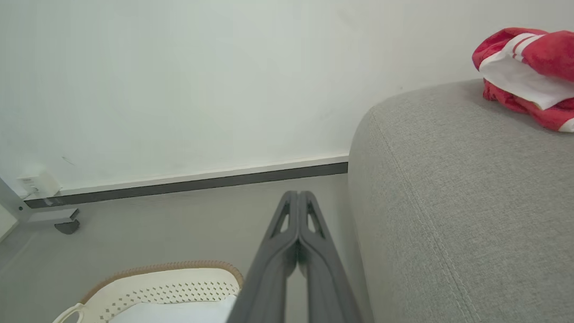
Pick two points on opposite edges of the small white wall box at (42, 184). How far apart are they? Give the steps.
True span ≈ 9.7 cm
Edges: (25, 189), (56, 181)
Apparent span = sqrt((56 - 25)^2 + (189 - 181)^2) = 32 px
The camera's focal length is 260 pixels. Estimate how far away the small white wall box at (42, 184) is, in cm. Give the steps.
Depth = focal length * true span / apparent span = 260 * 9.7 / 32 = 78.8 cm
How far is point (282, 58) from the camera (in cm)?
61.8
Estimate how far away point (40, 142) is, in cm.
76.8
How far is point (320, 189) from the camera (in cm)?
78.4
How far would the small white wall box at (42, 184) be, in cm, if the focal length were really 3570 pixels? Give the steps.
Depth = focal length * true span / apparent span = 3570 * 9.7 / 32 = 1082.2 cm
